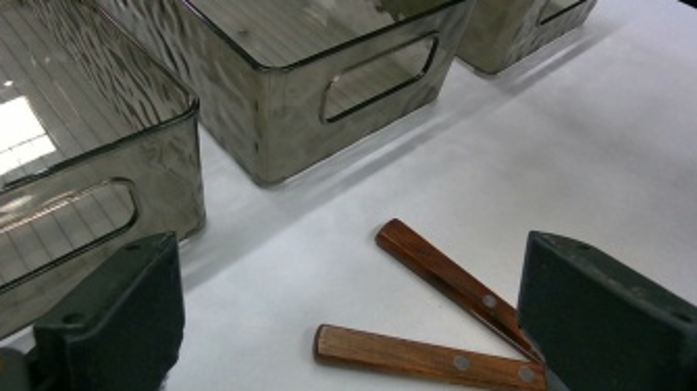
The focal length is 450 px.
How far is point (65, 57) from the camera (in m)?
0.287
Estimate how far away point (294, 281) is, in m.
0.212
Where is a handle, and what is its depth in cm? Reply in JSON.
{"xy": [344, 346], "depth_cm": 18.6}
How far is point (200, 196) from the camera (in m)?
0.204
